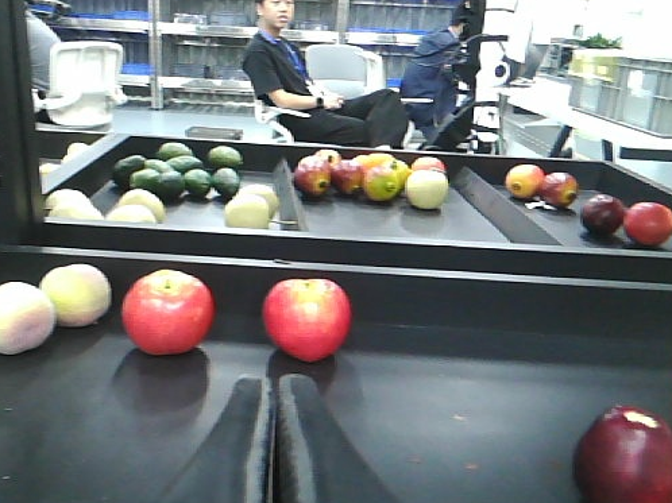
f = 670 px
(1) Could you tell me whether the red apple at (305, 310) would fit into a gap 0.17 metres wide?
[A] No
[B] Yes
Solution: [B] Yes
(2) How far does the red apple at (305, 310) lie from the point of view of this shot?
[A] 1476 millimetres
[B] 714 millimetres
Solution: [B] 714 millimetres
